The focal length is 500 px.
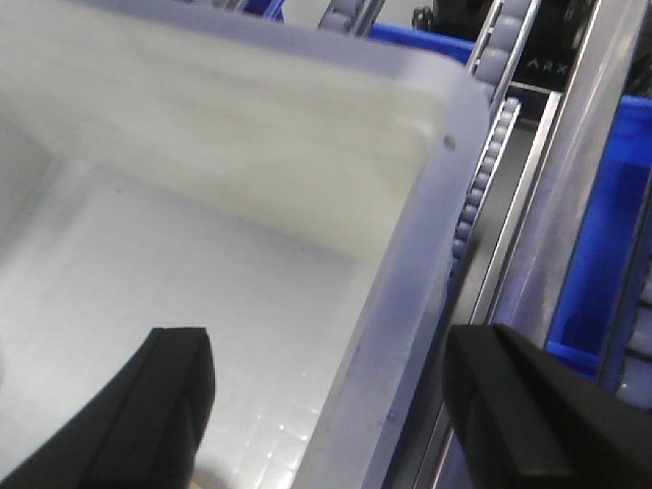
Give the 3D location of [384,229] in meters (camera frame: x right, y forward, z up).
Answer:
(0.036, 0.316, -0.001)

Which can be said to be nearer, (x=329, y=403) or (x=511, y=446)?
(x=511, y=446)

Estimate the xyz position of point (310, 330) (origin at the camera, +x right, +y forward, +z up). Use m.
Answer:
(-0.013, 0.389, -0.080)

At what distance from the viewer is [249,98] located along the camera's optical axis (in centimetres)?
24.8

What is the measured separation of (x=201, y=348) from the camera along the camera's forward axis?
0.103 meters

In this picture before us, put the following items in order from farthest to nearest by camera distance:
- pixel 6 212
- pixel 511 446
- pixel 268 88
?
1. pixel 6 212
2. pixel 268 88
3. pixel 511 446

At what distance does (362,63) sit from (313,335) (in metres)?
0.238

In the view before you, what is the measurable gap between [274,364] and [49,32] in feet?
0.850

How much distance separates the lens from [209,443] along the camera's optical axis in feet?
1.183

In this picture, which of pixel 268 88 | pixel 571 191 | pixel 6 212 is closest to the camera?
pixel 268 88

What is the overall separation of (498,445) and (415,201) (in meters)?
0.109

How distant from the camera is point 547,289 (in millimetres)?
342

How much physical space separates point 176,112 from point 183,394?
23.5 cm

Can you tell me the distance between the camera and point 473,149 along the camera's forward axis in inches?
7.28

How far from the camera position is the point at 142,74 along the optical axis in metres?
0.272

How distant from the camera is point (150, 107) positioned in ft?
0.996

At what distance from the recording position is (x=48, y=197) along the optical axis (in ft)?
1.514

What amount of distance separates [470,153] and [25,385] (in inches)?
14.93

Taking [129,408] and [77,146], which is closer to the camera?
[129,408]

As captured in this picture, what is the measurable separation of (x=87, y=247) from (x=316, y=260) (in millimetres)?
202

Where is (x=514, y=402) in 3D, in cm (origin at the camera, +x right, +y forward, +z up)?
(3.2, 8.7, -3.0)

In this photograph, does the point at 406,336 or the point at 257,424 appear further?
the point at 257,424

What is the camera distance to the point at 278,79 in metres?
0.224
